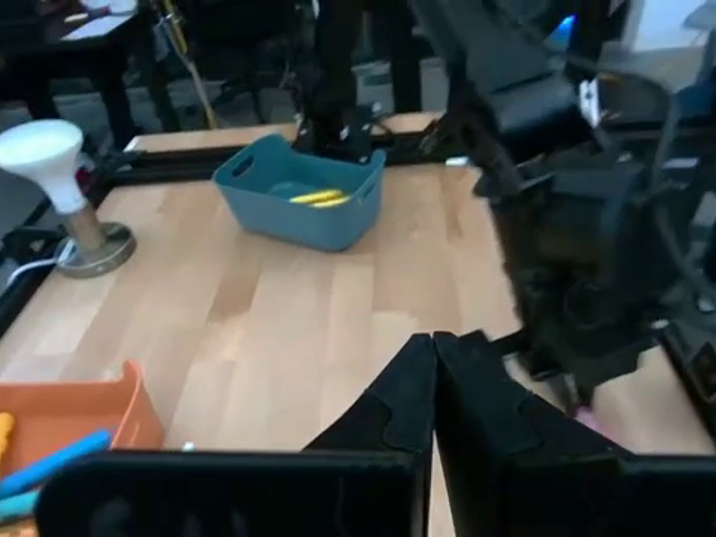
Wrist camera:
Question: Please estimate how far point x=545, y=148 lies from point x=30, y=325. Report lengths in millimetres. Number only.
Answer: 595

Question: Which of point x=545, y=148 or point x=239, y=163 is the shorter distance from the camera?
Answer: point x=545, y=148

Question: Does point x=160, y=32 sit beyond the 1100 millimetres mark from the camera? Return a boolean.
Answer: true

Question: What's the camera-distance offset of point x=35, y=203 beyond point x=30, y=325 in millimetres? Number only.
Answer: 2080

